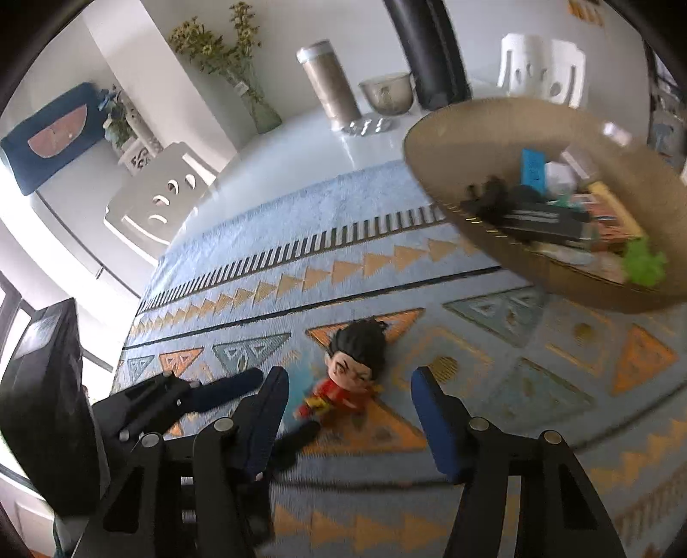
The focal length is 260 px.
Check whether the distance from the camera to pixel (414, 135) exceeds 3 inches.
yep
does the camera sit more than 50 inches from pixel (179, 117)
nope
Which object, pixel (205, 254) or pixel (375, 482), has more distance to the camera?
pixel (205, 254)
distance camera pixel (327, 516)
~4.5 inches
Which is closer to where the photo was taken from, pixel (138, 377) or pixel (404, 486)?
pixel (404, 486)
